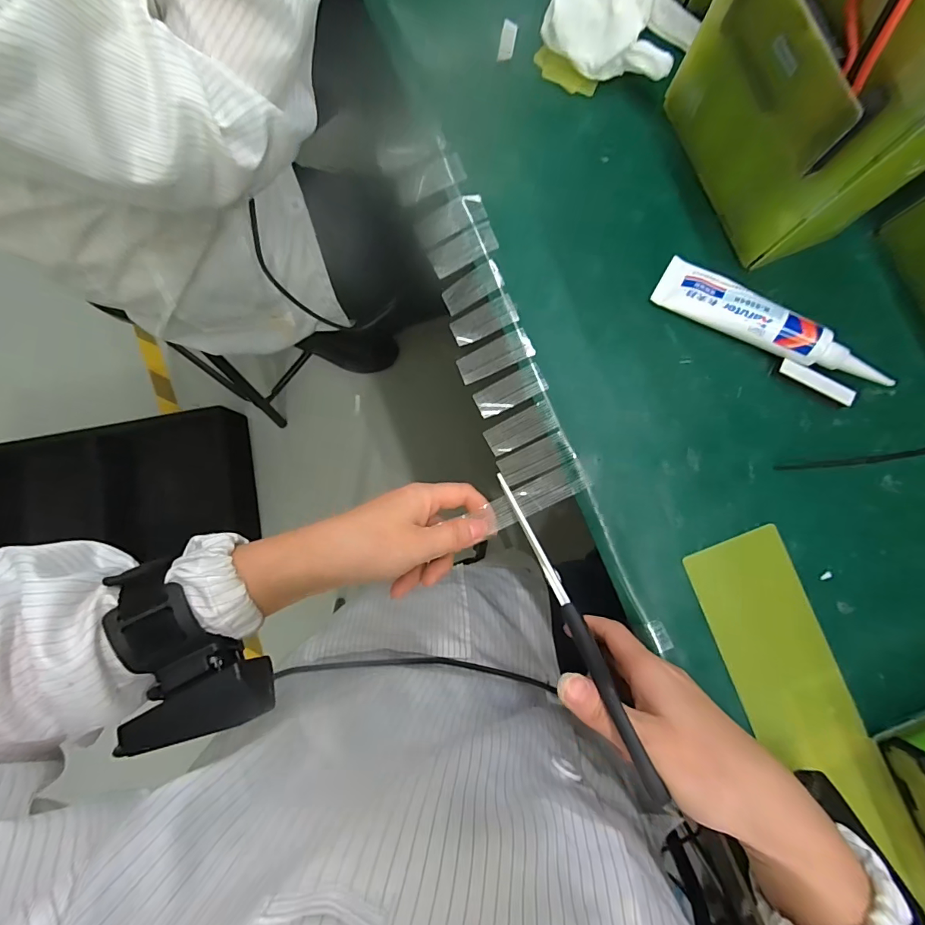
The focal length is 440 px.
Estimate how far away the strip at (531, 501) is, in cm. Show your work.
Endpoints: (494, 516), (581, 472)
Actual span ≈ 6.6 cm
Apparent span = √((581 - 494)² + (516 - 472)²) = 97 px
Distance from the camera = focal length · actual span / apparent span = 440 · 6.6 / 97 = 29.9 cm
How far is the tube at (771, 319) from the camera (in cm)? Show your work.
Endpoints: (658, 281), (894, 382)
Actual span ≈ 16.7 cm
Apparent span = √((894 - 658)² + (382 - 281)²) = 257 px
Distance from the camera = focal length · actual span / apparent span = 440 · 16.7 / 257 = 28.6 cm
